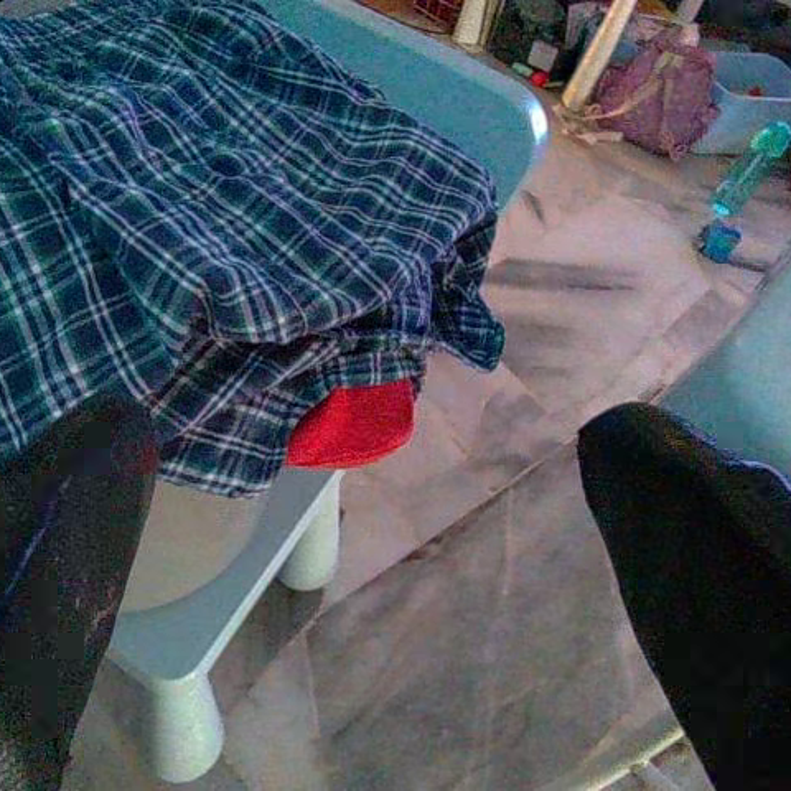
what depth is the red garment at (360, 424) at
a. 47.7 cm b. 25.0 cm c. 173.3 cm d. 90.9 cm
b
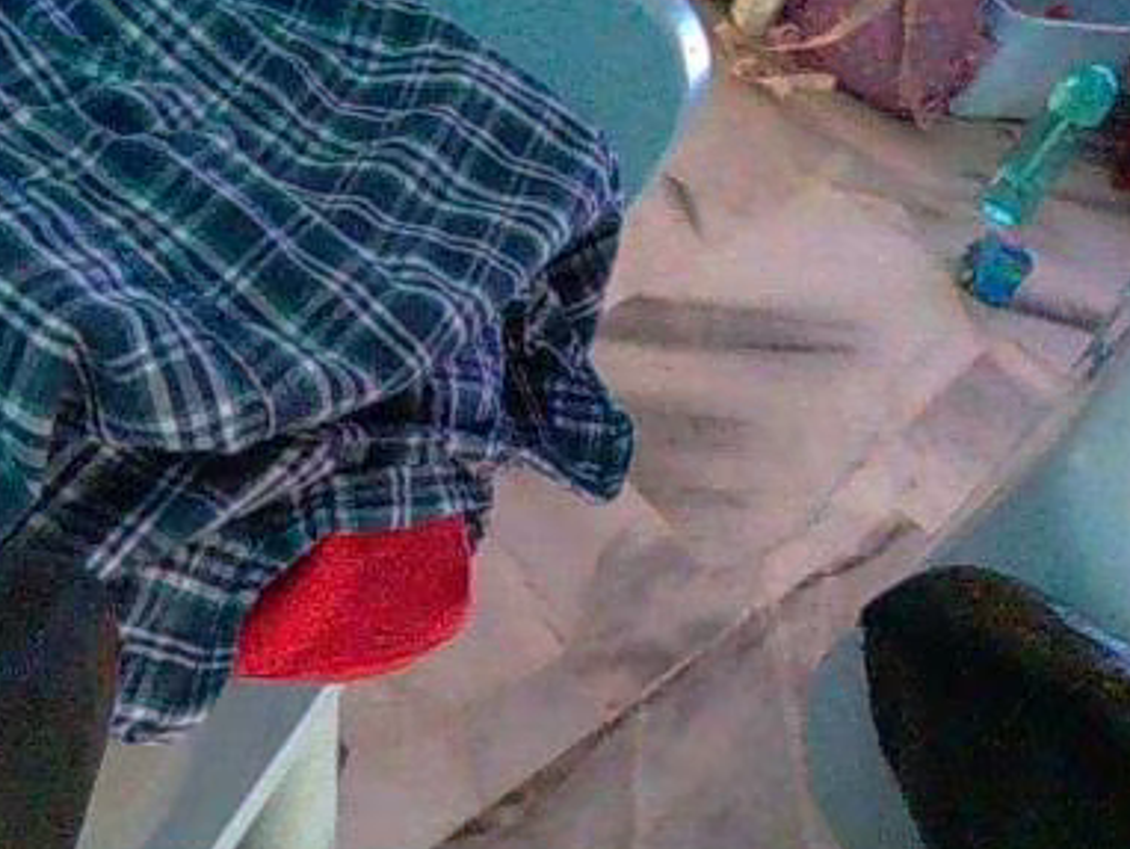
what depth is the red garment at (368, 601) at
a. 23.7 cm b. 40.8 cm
a
